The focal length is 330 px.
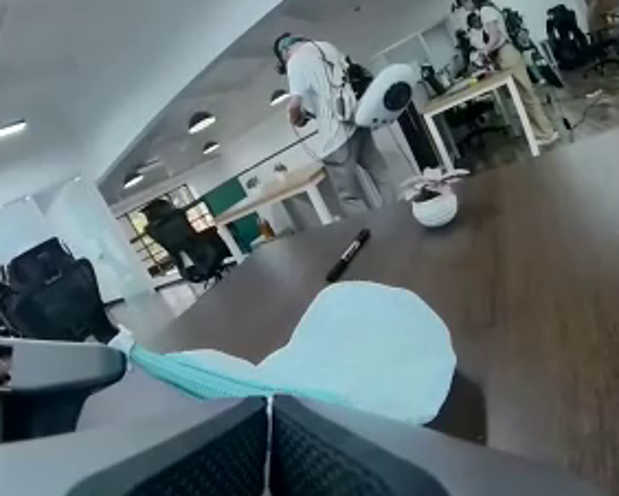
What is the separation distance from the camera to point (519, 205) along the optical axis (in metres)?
0.386

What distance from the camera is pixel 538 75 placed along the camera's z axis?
2.413 meters

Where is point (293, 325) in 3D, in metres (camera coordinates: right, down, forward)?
(-0.019, 0.097, 0.406)

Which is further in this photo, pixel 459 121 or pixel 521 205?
pixel 459 121

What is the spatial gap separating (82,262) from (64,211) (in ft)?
11.503

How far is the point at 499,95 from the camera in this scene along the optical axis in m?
3.150

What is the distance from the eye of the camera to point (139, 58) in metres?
3.090

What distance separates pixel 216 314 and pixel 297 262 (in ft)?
0.584

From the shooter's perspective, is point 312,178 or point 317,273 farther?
point 312,178

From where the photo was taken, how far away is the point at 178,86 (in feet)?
10.254

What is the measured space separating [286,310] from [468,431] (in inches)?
11.95

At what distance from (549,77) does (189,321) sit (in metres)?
3.325

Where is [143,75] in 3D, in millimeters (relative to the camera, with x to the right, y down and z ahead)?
(-1850, -1963, 3202)

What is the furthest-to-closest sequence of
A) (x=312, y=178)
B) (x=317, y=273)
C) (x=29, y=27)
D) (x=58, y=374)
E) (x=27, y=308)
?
(x=29, y=27) → (x=312, y=178) → (x=27, y=308) → (x=317, y=273) → (x=58, y=374)

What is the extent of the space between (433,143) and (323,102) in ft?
3.652

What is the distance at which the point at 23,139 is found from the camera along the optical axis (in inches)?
144.23

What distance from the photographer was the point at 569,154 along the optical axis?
0.426 m

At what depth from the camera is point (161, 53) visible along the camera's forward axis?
2979 mm

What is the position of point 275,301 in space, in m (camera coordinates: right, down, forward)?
(-0.051, 0.082, 0.501)

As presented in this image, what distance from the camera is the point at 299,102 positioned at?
1854 millimetres

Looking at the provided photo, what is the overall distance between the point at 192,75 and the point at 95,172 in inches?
103.62

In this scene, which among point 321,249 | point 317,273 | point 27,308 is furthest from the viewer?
point 27,308
